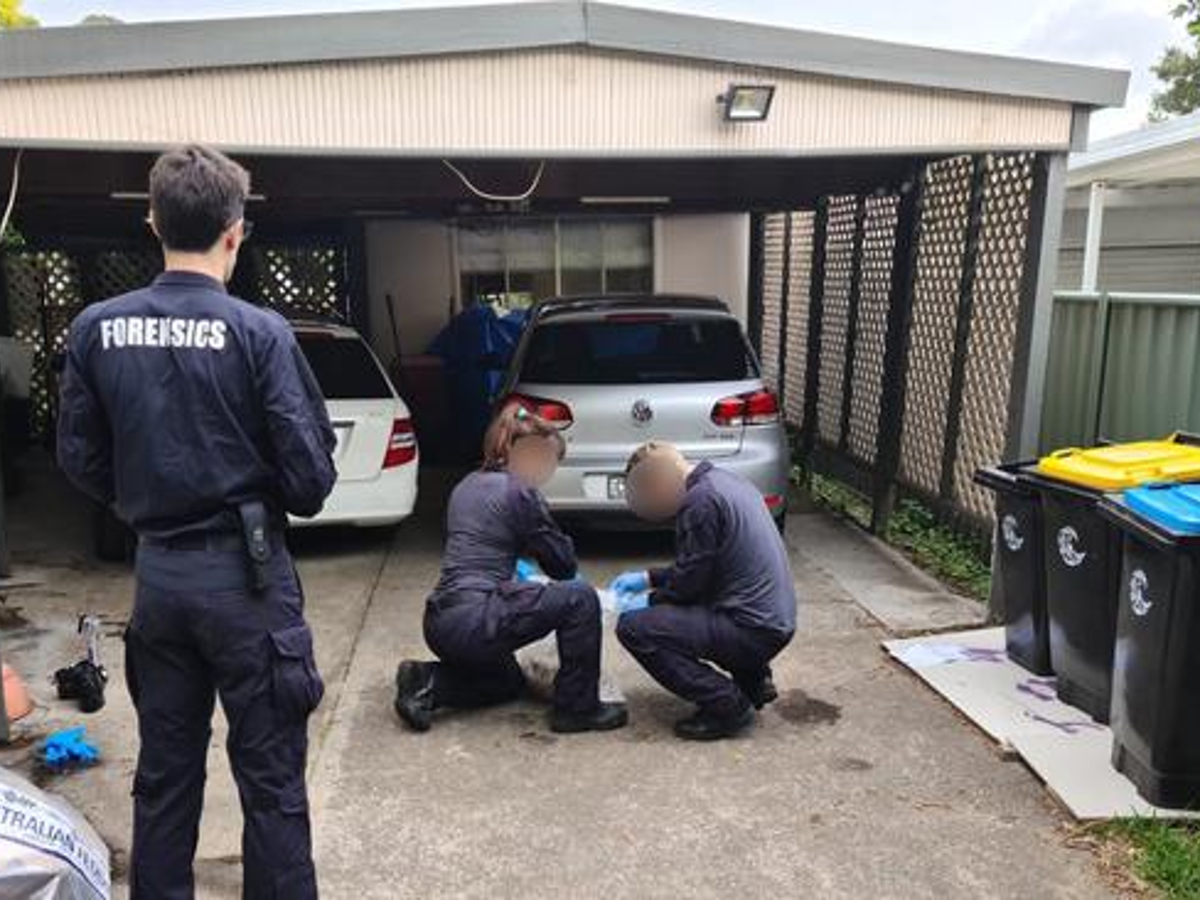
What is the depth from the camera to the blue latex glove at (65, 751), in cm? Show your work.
Opposite edges: (40, 750), (99, 750)
True span across the line of sight: about 21.8 cm
Span in the image = 99 - 40 = 59 px
Focal length: about 1000 px
Depth = focal length * true span / span in the image = 1000 * 21.8 / 59 = 369.5 cm
